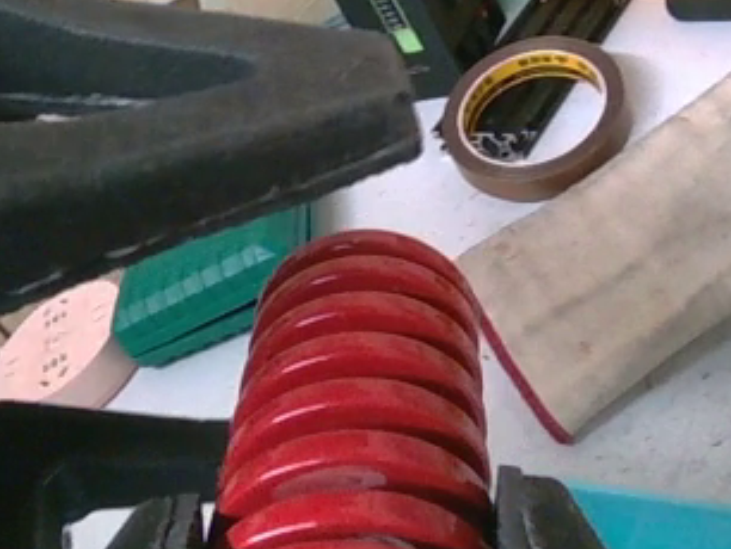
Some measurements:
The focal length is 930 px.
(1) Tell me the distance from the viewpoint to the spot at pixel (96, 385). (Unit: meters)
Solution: Approximately 0.538 m
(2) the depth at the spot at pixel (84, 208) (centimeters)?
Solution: Approximately 8.4 cm
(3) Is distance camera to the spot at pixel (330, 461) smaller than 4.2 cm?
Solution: No
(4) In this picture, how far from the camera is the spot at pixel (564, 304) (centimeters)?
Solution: Approximately 41.0 cm
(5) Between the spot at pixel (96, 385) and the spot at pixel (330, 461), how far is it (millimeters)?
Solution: Approximately 478 mm
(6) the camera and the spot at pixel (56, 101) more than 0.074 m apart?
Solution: Yes
